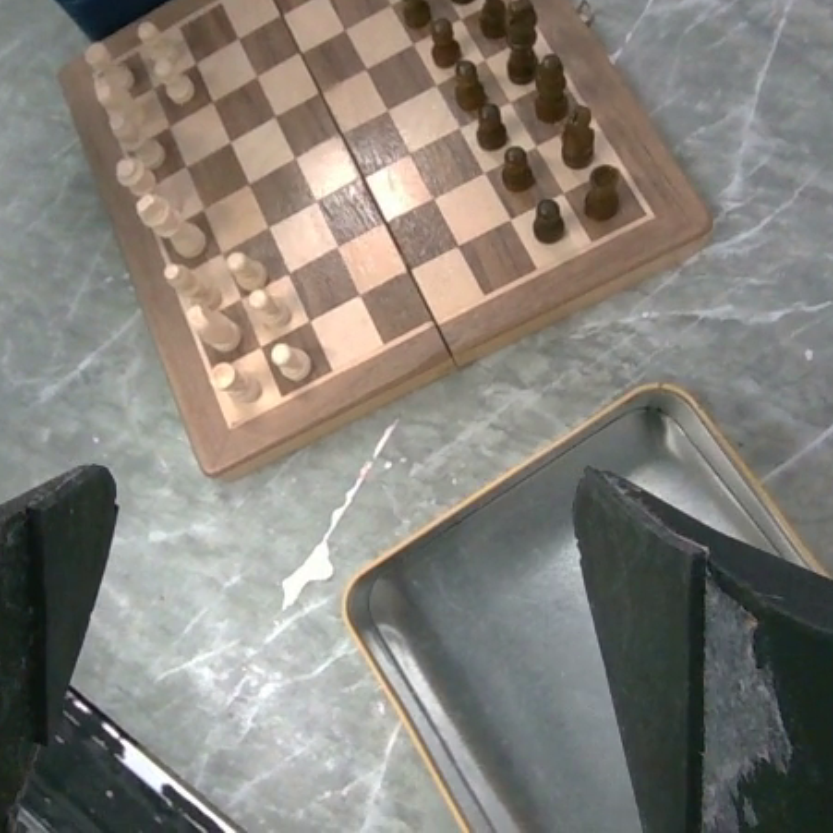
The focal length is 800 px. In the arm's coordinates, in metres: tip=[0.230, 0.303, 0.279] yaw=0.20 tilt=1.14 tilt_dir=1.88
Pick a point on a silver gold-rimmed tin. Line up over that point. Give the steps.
Silver gold-rimmed tin: at (536, 558)
Where the gripper would land: (484, 556)
Error right in the picture ≈ 0.025 m
Error up in the picture ≈ -0.001 m
Picture right, in the arm's axes = (cos(yaw), sin(yaw)) = (cos(0.20), sin(0.20)) = (0.980, 0.199)
Picture up, in the arm's axes = (-sin(yaw), cos(yaw)) = (-0.199, 0.980)
Move = error right × picture right + error up × picture up = 0.025 × (0.980, 0.199) + (-0.001) × (-0.199, 0.980) = (0.025, 0.004) m
New position = tip + move = (0.230, 0.303) + (0.025, 0.004) = (0.255, 0.307) m
Length of the move = √(0.025² + 0.004²) = 0.025 m
Lined up before moving (within 0.02 m)? 0.025 ≥ 0.02, so no
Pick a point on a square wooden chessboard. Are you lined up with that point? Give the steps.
Square wooden chessboard: at (351, 187)
Where the gripper would land: (484, 556)
Error right in the picture ≈ -0.063 m
Error up in the picture ≈ 0.196 m
Picture right, in the arm's axes = (cos(yaw), sin(yaw)) = (cos(0.20), sin(0.20)) = (0.980, 0.199)
Picture up, in the arm's axes = (-sin(yaw), cos(yaw)) = (-0.199, 0.980)
Move = error right × picture right + error up × picture up = -0.063 × (0.980, 0.199) + 0.196 × (-0.199, 0.980) = (-0.101, 0.180) m
New position = tip + move = (0.230, 0.303) + (-0.101, 0.180) = (0.129, 0.483) m
Length of the move = √((-0.101)² + 0.180²) = 0.206 m
Lined up (within 0.02 m)? 0.206 ≥ 0.02, so no
